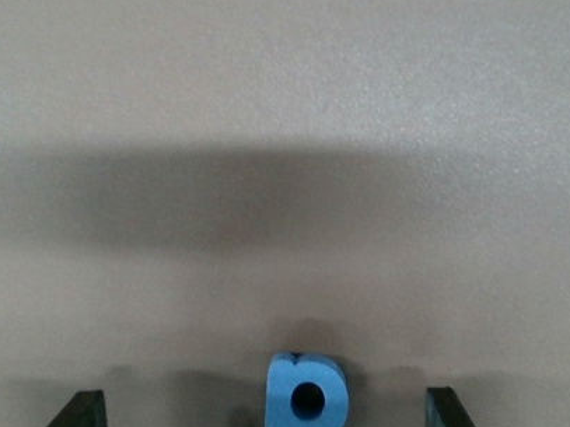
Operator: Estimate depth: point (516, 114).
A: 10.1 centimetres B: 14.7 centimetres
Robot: B
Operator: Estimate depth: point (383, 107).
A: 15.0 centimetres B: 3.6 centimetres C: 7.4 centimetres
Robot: A
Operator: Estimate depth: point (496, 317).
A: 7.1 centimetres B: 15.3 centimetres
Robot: B
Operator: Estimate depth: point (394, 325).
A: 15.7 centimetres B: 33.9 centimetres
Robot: A
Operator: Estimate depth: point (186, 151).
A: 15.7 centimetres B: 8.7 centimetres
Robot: A
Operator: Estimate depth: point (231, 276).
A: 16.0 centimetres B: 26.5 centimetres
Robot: A
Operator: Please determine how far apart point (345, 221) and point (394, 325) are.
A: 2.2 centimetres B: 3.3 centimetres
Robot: B
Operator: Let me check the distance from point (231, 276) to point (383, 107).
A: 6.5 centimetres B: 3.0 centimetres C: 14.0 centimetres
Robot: A
